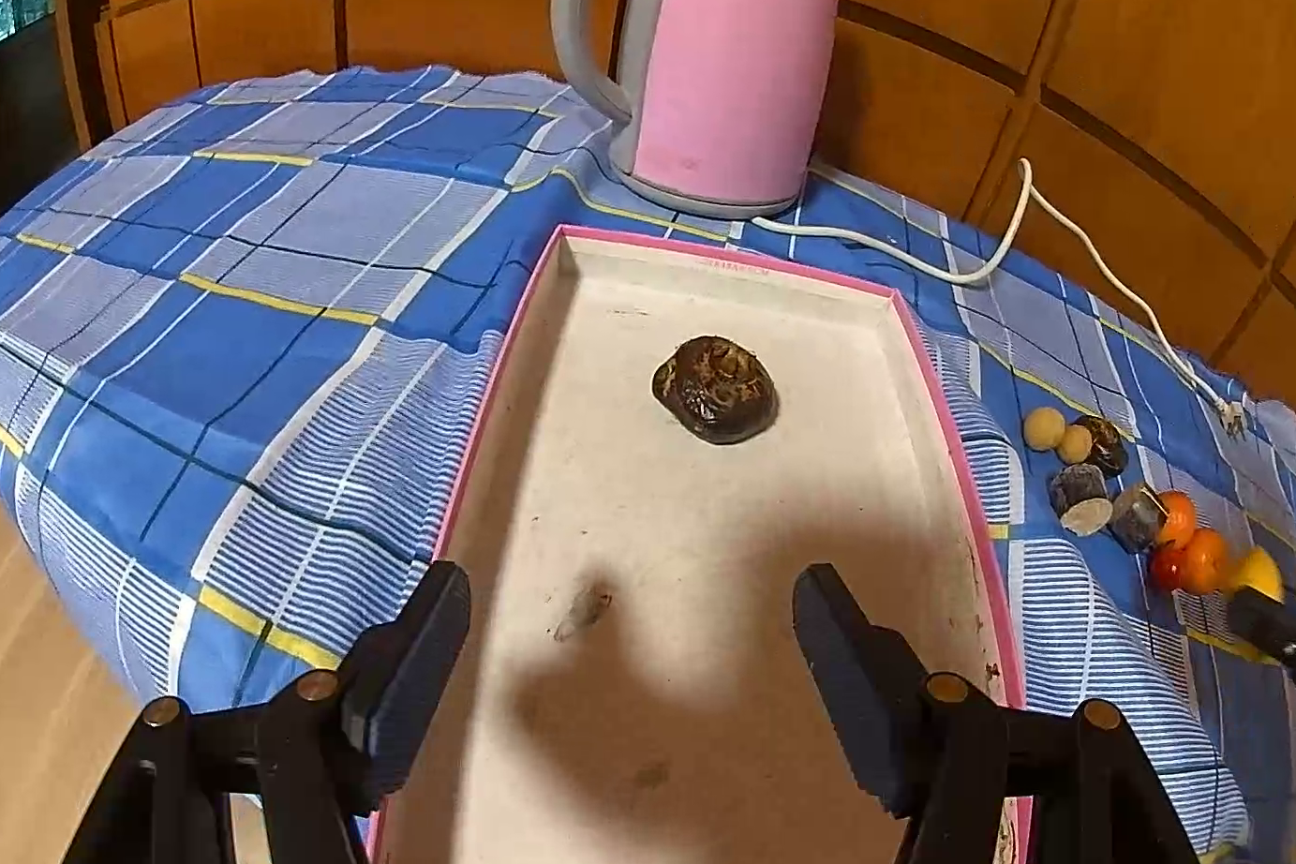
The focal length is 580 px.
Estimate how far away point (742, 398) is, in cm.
22.8
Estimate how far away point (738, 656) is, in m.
0.18
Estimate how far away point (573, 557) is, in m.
0.20
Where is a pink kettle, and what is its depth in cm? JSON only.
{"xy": [725, 52], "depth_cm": 28.9}
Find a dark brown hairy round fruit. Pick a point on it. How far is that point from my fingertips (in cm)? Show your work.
Where the fingertips would meet: pixel (629, 566), depth ≈ 13.1 cm
Dark brown hairy round fruit: pixel (715, 386), depth ≈ 22.8 cm
Forward = object depth − fingertip depth = 22.8 − 13.1 = 9.7 cm
Right of the fingertips ≈ 3.4 cm
Down from the fingertips ≈ -4.7 cm
Straight-line distance = √(forward² + right² + down²) = √(9.7² + 3.4² + (-4.7)²) = 11.3 cm
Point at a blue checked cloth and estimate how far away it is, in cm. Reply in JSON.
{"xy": [220, 352], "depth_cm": 24.0}
